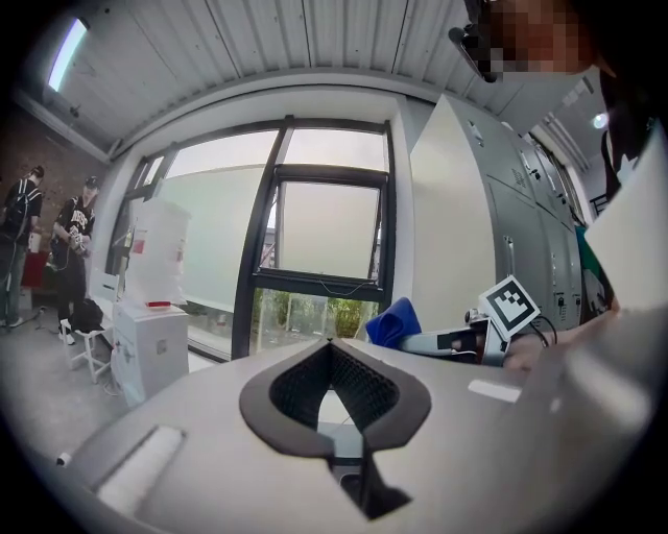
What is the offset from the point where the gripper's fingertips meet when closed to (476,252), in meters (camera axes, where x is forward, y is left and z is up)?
(0.209, -0.361, 0.085)

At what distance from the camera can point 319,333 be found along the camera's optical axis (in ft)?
3.542

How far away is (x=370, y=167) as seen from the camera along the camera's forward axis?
1147 millimetres

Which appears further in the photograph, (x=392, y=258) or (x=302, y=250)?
(x=302, y=250)

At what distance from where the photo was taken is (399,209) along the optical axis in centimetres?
94.0

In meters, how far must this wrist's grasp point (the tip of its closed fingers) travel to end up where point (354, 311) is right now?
1.034

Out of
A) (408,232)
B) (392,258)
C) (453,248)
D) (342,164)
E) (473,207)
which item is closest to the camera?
(473,207)

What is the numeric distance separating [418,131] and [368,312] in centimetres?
132.6

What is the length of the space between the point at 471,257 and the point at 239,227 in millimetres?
1342

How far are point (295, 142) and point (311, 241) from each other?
97.7cm

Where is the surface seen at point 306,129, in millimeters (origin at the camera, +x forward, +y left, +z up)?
(1245, 246, 1319)

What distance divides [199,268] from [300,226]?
90.1cm

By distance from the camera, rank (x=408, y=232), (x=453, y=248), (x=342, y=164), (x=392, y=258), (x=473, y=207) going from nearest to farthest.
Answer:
(x=473, y=207)
(x=453, y=248)
(x=408, y=232)
(x=392, y=258)
(x=342, y=164)

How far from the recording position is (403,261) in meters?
0.816

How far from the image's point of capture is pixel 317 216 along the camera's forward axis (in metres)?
1.207

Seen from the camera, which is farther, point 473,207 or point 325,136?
point 325,136

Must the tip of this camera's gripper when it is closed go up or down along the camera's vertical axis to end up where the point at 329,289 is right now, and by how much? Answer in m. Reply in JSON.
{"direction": "down", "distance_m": 0.096}

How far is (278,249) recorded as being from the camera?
1.228 meters

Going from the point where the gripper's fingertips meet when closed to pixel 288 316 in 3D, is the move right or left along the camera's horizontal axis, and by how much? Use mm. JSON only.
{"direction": "left", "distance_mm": 320}

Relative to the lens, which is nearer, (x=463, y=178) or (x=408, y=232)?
(x=463, y=178)

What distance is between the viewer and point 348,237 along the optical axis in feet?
3.949

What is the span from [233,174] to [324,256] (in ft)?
3.623

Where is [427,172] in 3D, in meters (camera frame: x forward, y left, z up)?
(0.580, -0.426, 0.414)

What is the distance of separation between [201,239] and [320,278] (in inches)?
42.24

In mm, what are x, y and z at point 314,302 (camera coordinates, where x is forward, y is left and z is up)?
(1096, 121, -269)

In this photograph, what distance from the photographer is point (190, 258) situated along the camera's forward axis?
3.551 ft

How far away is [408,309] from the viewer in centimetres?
21.2
